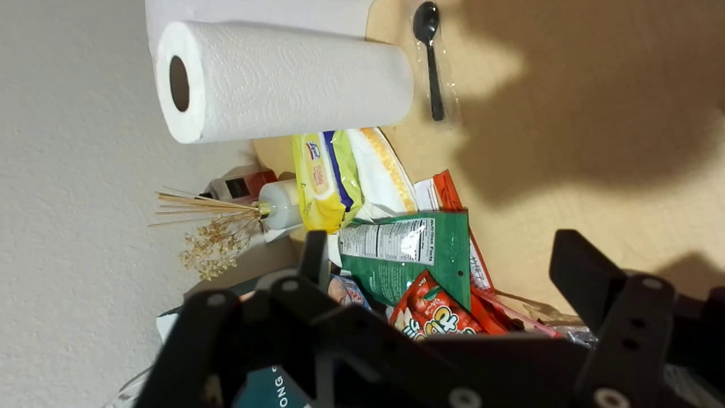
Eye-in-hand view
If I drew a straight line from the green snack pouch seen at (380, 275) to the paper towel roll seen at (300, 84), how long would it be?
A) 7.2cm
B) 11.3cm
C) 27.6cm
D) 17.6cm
C

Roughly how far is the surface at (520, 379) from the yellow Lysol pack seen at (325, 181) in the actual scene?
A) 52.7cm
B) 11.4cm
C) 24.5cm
A

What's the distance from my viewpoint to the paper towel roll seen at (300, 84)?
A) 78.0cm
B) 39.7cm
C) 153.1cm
B

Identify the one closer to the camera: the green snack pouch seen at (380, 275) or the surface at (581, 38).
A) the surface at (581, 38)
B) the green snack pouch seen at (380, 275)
A

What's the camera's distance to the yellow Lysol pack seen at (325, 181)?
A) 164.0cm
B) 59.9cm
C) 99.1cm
B

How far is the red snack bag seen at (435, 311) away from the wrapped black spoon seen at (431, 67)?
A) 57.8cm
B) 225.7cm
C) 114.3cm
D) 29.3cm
D

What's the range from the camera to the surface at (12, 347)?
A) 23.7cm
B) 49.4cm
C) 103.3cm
B

